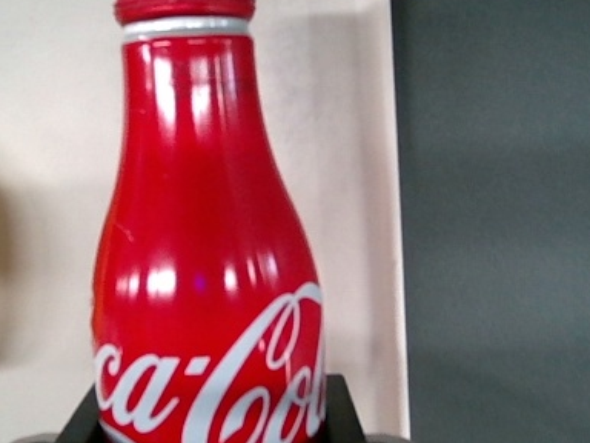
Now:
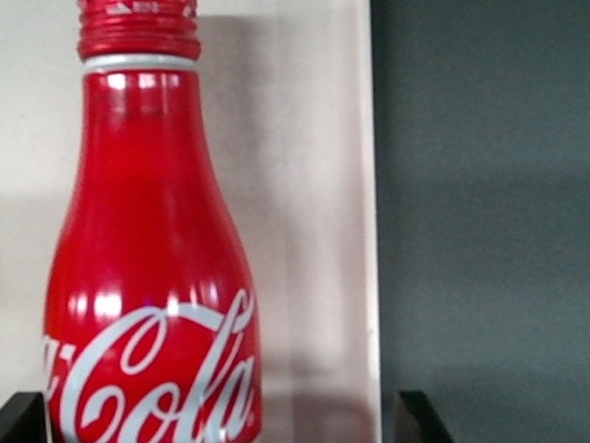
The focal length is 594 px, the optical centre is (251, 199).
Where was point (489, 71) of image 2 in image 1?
[498, 28]
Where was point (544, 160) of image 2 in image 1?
[550, 108]
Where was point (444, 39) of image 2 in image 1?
[457, 1]
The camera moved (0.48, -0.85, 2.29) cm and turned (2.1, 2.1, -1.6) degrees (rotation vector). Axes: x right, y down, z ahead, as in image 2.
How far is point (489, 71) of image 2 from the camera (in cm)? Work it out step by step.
Match in image 1: (498, 28)
Lens distortion: small
Without the rotation = (498, 28) rotated by (-2.1, -2.1, 1.6) degrees = (475, 60)
Parallax in x = 475 − 489 = -14 px
Pixels from centre = 475 − 251 = 224 px
Depth = (focal length × move right − pixels from centre × move ahead) ÷ parallax = (594 × 0.48 − 224 × 2.29) ÷ (-14) = (285.12 − 512.96) ÷ (-14) = -227.84 ÷ (-14) = 16.3 cm
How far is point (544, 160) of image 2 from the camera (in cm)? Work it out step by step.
Match in image 1: (550, 108)
Lens distortion: small
Without the rotation = (550, 108) rotated by (-2.1, -2.1, 1.6) degrees = (524, 139)
Parallax in y = 139 − 160 = -21 px
Pixels from centre = 139 − 199 = -60 px
Depth = (focal length × move down − pixels from centre × move ahead) ÷ parallax = (594 × (-0.85) − (-60) × 2.29) ÷ (-21) = (-504.9 − (-137.4)) ÷ (-21) = -367.5 ÷ (-21) = 17.5 cm
